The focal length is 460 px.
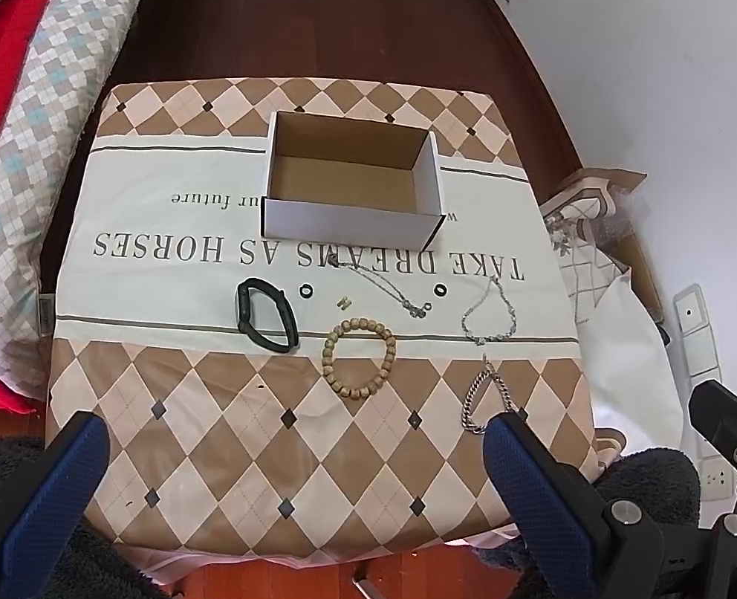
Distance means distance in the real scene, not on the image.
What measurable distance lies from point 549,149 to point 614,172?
50.7cm

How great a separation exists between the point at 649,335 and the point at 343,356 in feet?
2.446

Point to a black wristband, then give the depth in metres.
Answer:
(266, 313), 0.440 metres

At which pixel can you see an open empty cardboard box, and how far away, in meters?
[351, 182], 0.522 meters

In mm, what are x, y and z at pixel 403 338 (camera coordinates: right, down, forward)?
(36, 39, 461)

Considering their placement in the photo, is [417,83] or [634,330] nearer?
[634,330]

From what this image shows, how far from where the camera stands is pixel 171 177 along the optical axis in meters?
0.476

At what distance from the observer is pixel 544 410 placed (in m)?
0.464

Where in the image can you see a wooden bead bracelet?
[359, 357]

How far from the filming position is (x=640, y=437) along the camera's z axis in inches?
28.65

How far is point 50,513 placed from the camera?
0.225 ft

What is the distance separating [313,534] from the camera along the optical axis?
0.367 m

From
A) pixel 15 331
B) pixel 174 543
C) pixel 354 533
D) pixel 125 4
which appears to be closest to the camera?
pixel 174 543

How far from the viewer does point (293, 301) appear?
45.0 cm

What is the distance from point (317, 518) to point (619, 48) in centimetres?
125.9

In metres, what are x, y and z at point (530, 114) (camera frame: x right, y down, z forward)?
(0.560, -0.601, 1.367)

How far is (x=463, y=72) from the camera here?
4.528ft

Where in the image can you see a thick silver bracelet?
(481, 397)

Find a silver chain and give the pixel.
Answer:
(491, 313)

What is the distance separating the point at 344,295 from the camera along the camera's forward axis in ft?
1.525

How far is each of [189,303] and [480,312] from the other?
30.7cm

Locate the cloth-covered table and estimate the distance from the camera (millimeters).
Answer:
[215,446], 377 millimeters

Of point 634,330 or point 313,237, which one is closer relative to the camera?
point 313,237
